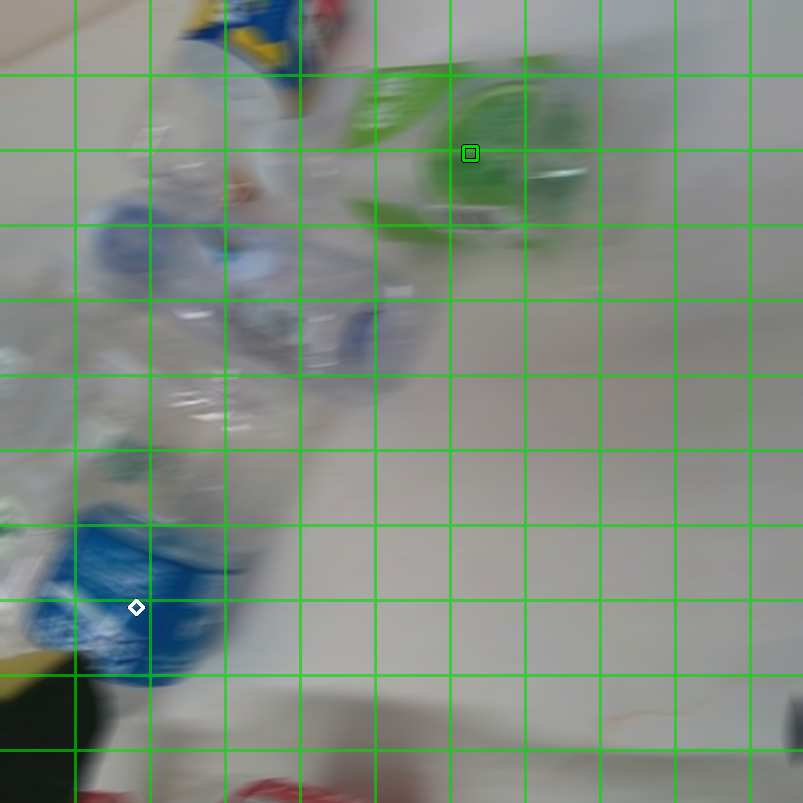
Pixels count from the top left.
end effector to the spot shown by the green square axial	19 cm
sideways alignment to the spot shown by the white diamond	left 11 cm
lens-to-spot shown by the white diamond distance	24 cm
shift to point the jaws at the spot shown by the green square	right 1 cm and up 5 cm
